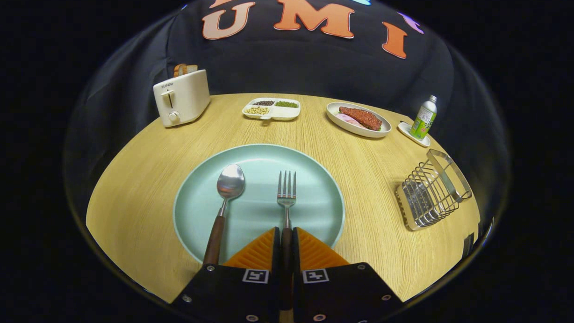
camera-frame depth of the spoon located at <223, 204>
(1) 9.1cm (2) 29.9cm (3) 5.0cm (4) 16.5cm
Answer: 4
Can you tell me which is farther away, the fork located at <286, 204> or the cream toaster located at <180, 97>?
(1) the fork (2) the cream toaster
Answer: 2
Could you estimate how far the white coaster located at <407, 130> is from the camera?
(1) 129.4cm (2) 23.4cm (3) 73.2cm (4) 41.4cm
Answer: 4
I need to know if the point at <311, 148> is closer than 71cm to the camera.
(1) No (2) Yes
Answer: 2
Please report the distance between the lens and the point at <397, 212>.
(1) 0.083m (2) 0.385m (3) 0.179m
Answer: 3
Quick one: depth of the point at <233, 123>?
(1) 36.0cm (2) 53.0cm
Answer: 1
